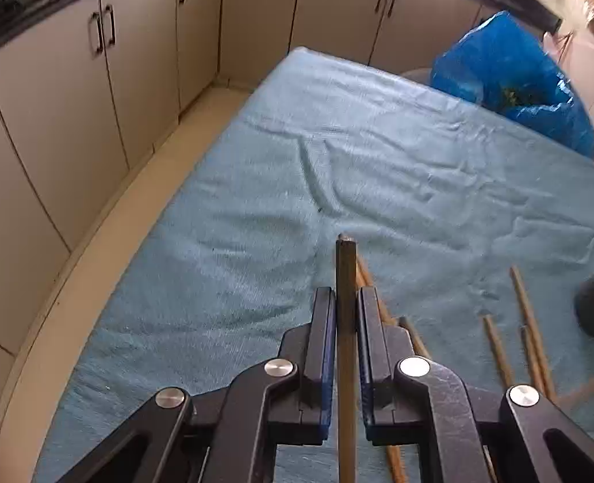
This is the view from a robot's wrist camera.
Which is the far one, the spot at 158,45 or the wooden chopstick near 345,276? the spot at 158,45
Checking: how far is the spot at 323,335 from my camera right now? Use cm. 9.1 centimetres
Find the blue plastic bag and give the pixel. 511,80
